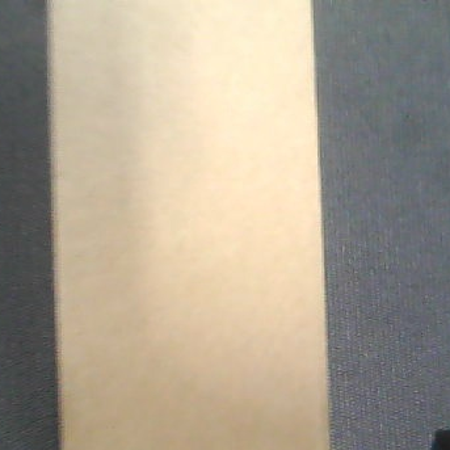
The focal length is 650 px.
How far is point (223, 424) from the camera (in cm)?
11.8
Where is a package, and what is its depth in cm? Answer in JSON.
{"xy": [186, 263], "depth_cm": 12.2}
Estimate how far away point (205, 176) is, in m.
0.124
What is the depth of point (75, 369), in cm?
12.0
